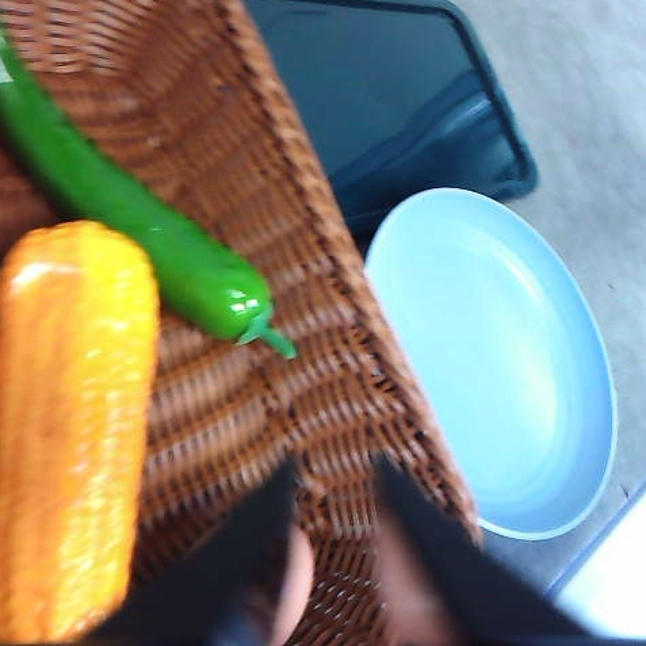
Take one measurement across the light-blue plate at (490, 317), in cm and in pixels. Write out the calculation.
True span ≈ 20.4 cm
Opposite edges: (431, 189), (582, 519)
Span in the image = √((582 - 431)² + (519 - 189)²) = 363 px
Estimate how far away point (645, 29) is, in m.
0.751
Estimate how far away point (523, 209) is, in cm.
45.6
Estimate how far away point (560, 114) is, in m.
0.541
